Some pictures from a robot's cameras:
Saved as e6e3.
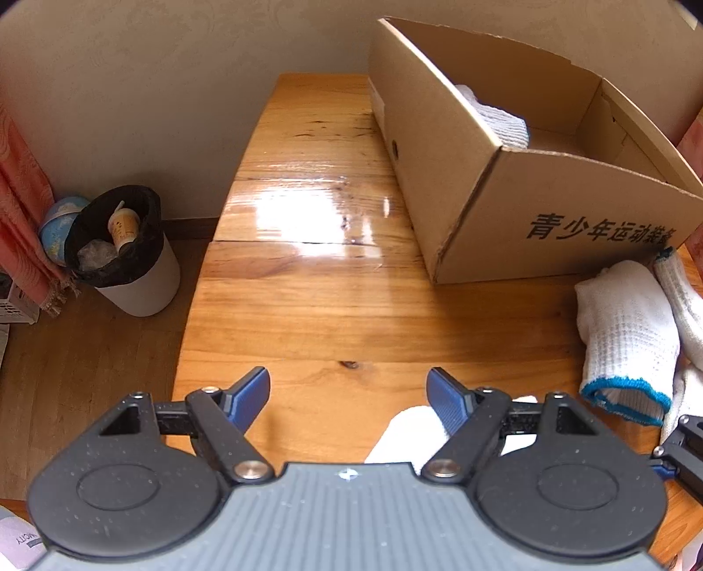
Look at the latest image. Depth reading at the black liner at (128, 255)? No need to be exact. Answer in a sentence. Its depth is about 0.53m.
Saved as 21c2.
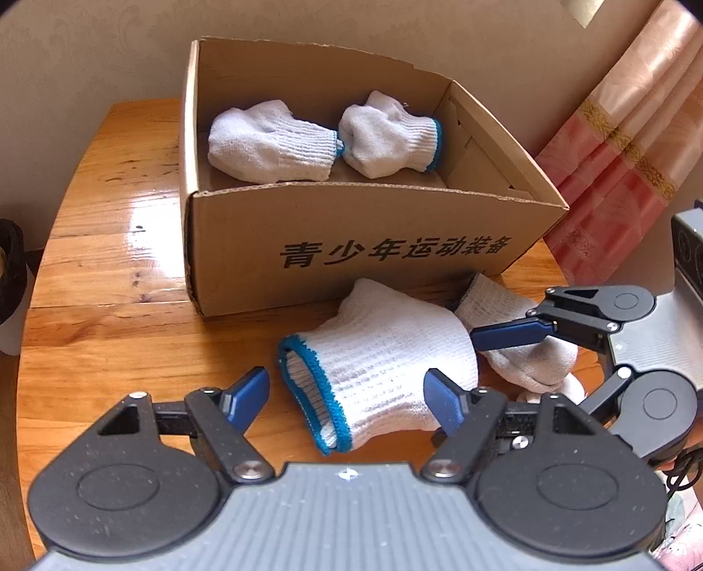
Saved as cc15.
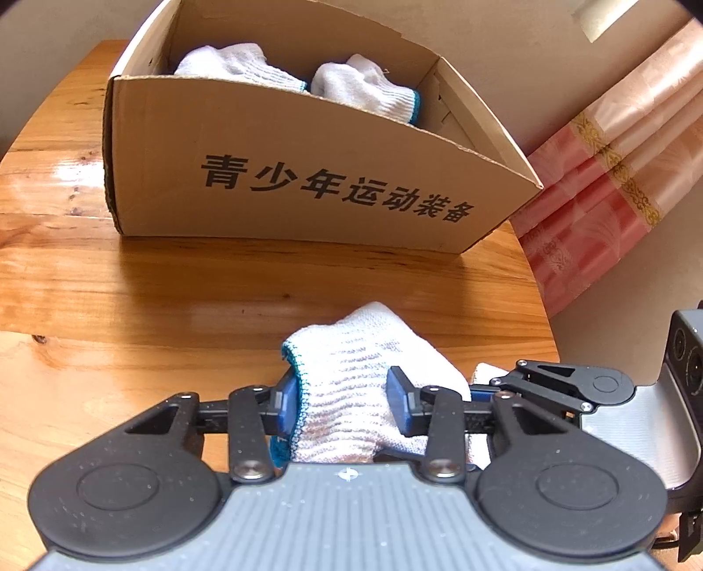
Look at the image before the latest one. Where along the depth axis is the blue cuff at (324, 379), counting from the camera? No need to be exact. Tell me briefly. About 0.15m from the camera.
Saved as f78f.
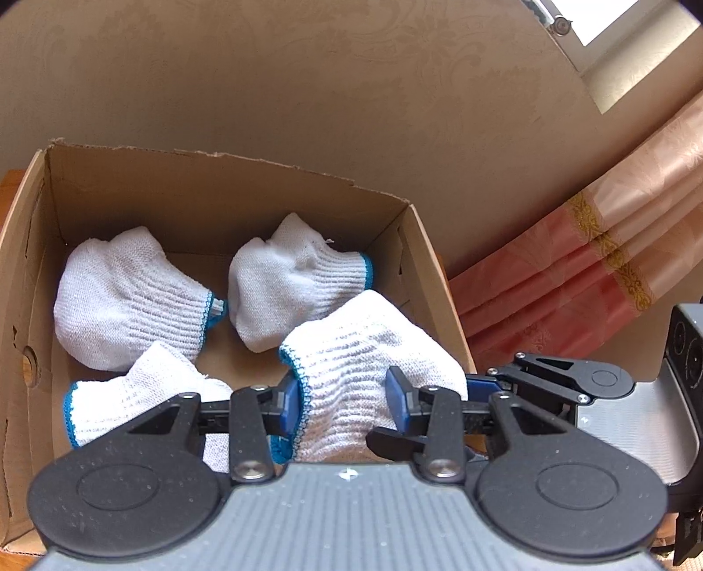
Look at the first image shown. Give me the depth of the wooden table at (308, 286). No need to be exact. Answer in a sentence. I'd estimate 0.20m.
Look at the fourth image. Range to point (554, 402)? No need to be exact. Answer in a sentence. It's 0.15m away.
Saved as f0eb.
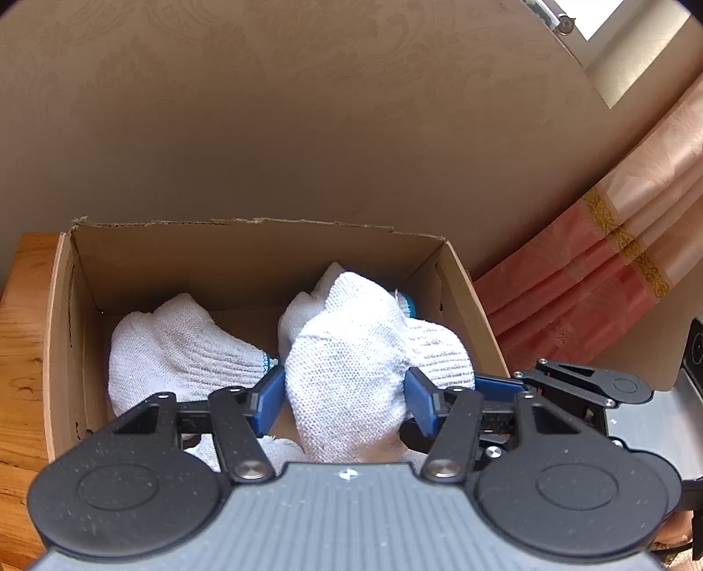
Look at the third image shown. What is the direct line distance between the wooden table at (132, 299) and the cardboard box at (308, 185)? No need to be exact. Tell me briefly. Looks like 0.12m.
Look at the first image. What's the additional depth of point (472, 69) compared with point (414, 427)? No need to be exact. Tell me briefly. About 0.11m.
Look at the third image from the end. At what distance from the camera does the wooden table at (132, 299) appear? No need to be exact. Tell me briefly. 0.15m from the camera.
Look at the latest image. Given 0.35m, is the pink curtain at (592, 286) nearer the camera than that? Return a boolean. False
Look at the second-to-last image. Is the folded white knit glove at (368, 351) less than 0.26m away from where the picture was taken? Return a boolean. True
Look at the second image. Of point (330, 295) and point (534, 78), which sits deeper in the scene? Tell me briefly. Farther: point (534, 78)
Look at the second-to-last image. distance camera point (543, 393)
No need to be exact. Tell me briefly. About 0.16m from the camera.
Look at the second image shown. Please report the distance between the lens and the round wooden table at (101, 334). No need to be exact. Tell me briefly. 0.17m.
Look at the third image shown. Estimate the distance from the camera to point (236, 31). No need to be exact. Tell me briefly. 0.22m.
